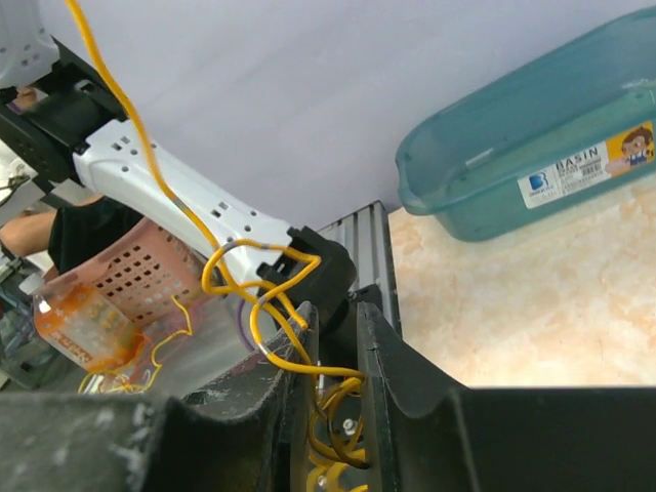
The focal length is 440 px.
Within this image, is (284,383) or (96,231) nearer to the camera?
(284,383)

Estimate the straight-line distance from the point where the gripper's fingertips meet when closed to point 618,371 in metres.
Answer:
0.269

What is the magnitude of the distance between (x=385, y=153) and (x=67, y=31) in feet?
1.504

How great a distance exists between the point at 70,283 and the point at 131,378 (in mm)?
187

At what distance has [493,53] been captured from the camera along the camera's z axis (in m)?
0.584

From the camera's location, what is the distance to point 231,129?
668 millimetres

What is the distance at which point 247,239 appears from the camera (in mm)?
383

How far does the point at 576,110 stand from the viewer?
572 millimetres

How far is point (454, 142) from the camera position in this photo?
0.630m

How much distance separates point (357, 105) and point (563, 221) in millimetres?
329

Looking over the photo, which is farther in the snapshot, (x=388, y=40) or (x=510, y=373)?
(x=388, y=40)

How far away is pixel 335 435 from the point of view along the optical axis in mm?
389

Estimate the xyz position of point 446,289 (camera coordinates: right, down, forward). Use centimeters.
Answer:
(12.9, 4.7, 47.6)

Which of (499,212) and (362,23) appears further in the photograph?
(362,23)

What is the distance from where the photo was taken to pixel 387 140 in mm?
663

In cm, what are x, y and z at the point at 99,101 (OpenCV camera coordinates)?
(-20.4, -12.9, 40.7)

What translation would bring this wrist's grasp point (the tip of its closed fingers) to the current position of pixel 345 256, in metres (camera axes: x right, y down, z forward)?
(0.013, -0.012, 0.263)

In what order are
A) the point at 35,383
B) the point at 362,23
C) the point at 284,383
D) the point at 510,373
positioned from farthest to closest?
the point at 35,383
the point at 362,23
the point at 510,373
the point at 284,383

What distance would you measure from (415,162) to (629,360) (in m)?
0.368

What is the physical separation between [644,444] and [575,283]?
0.407 m

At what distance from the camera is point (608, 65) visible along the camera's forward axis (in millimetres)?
546

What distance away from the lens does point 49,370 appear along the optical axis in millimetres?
3285

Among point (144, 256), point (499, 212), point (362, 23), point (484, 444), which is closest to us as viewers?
point (484, 444)

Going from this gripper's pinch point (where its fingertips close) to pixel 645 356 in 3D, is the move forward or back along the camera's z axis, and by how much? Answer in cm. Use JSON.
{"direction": "forward", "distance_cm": 15.5}

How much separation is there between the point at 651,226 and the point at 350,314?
0.943ft

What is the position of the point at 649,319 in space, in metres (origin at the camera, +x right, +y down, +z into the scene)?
(0.245, 0.056, 0.321)

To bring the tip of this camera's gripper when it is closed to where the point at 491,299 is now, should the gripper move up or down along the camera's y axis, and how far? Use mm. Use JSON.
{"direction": "down", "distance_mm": 32}
